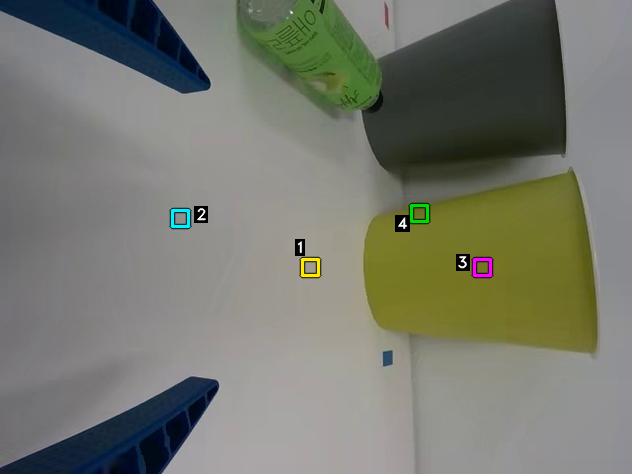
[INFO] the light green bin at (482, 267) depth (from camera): 394 millimetres.
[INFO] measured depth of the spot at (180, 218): 231 millimetres.
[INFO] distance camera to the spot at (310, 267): 360 millimetres.
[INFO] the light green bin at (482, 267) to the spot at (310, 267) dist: 179 millimetres.
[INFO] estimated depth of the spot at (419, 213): 470 millimetres.
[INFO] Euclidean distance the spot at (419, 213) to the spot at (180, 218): 317 millimetres.
